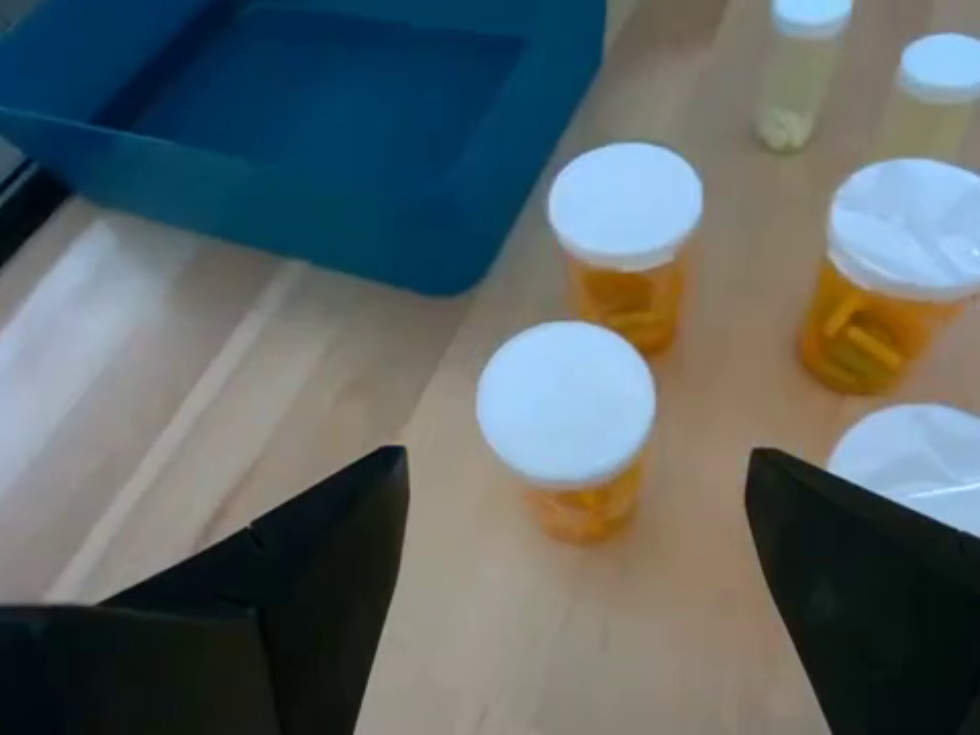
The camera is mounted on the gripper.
Getting the TCP in line with the small pale bottle near 778,121 takes 0.102 m right and 0.061 m up.
Seen from the gripper's frame, the fingertips reach the dark blue tray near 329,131 by moving 0.106 m left, 0.057 m up and 0.265 m forward.
In the gripper's forward direction, the gap from the tips to the white cap near 564,388 measures 0.060 m.
